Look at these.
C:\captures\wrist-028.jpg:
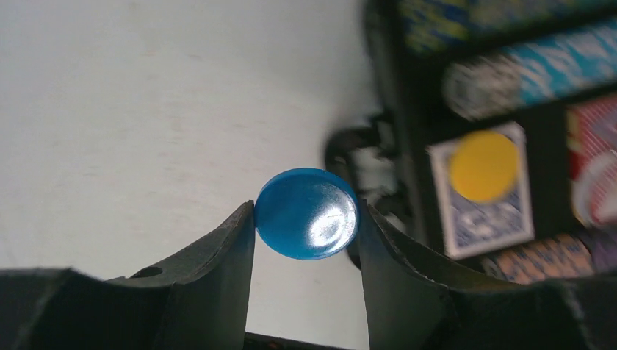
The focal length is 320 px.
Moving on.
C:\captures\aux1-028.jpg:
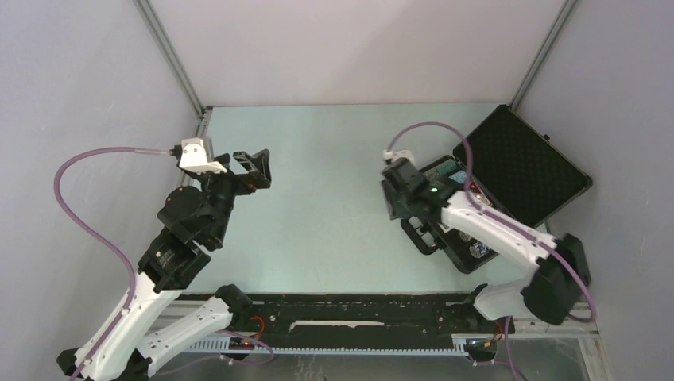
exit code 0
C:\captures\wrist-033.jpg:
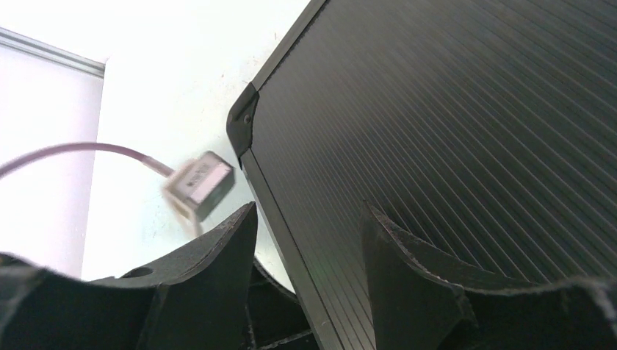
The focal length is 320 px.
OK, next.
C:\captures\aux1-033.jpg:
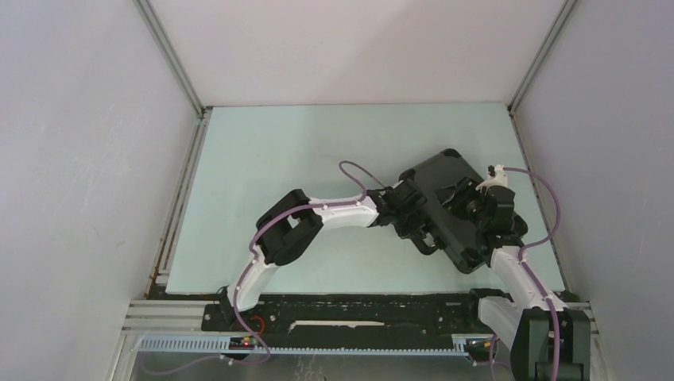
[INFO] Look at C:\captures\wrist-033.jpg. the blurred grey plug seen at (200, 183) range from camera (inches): 8.7
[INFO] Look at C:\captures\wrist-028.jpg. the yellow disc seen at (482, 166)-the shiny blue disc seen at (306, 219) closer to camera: shiny blue disc
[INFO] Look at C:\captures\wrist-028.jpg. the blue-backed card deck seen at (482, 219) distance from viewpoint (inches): 9.4
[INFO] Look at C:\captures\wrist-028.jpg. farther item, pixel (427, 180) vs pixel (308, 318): pixel (308, 318)
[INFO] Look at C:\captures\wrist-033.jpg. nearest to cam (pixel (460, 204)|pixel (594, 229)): pixel (594, 229)
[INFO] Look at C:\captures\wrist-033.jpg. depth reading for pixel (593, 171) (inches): 3.9
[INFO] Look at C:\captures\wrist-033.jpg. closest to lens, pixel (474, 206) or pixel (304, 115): pixel (474, 206)
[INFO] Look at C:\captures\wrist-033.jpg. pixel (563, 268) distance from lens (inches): 3.9
